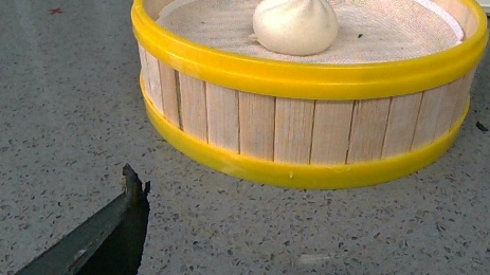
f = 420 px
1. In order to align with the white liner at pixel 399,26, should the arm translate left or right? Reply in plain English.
To bring the tool in line with the white liner at pixel 399,26, nudge it right.
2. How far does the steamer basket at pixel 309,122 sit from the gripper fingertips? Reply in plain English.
The distance from the fingertips to the steamer basket at pixel 309,122 is 9.1 centimetres.
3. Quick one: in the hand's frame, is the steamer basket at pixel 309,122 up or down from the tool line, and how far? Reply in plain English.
The up/down move of the end effector in its own frame that lines it up with the steamer basket at pixel 309,122 is 3.0 centimetres down.
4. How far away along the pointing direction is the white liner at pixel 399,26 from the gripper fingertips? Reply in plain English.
The fingertips would draw level with the white liner at pixel 399,26 after a forward move of 23.9 centimetres.
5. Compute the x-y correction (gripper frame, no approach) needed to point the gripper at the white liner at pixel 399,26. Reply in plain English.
The alignment correction needed for the white liner at pixel 399,26 in gripper coordinates is 8.3 centimetres right and 3.7 centimetres down.
